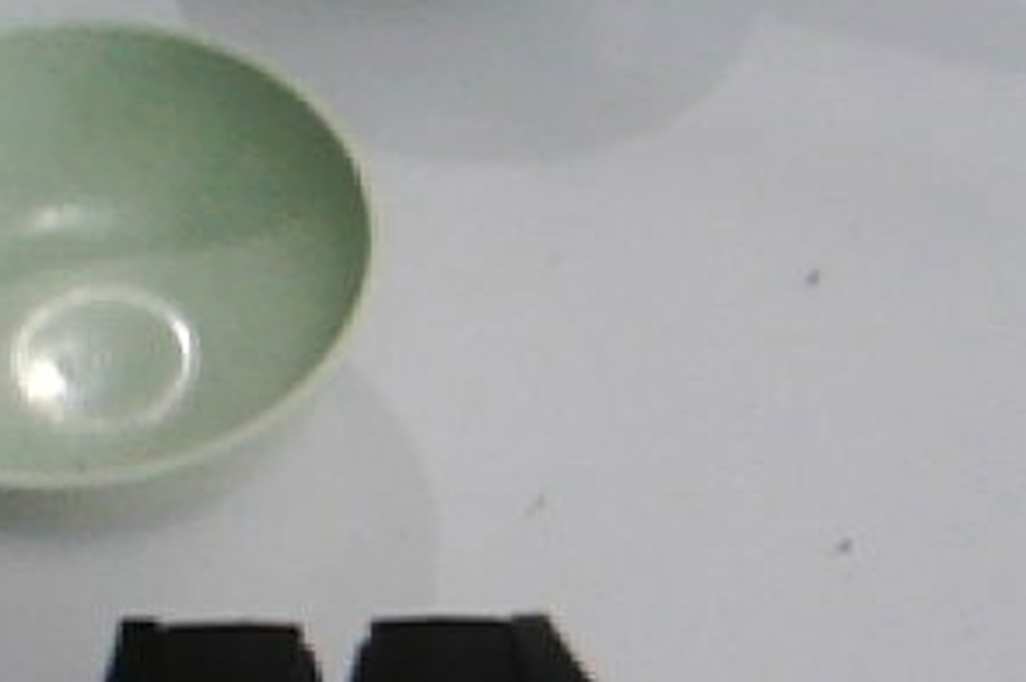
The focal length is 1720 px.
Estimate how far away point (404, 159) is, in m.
0.47
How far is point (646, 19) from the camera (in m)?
0.51
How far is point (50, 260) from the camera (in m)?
0.45
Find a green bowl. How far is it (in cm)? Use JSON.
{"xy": [61, 257], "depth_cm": 44.8}
